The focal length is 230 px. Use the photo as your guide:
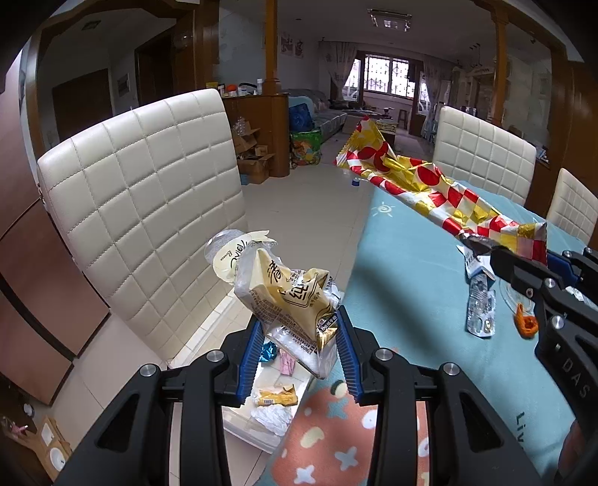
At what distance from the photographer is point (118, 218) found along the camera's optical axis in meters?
0.27

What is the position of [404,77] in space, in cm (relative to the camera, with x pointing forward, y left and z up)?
(381.3, -248.6, 419.5)

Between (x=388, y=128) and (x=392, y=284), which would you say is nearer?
(x=392, y=284)

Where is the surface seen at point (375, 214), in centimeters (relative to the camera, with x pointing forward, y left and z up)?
(34.9, -12.1, 6.3)

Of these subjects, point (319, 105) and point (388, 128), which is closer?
point (388, 128)

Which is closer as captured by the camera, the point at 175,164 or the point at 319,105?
the point at 175,164

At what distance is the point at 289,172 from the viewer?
2324 millimetres

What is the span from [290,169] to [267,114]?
715 millimetres

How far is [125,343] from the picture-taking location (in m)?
0.88

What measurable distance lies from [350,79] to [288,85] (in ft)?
6.88

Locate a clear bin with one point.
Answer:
(262, 423)

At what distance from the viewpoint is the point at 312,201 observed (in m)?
1.89

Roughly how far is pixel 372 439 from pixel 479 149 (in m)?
0.79

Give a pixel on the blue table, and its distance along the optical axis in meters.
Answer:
[411,269], 0.251 meters

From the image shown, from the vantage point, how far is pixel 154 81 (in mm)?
2014

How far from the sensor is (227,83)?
6.252 feet

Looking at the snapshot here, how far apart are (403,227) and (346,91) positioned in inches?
231.07

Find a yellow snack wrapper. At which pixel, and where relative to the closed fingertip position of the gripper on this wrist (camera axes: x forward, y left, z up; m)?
[295,299], offset (-0.027, 0.001, 0.014)

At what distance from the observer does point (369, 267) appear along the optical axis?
0.26 meters

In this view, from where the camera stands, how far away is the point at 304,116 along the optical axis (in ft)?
7.64
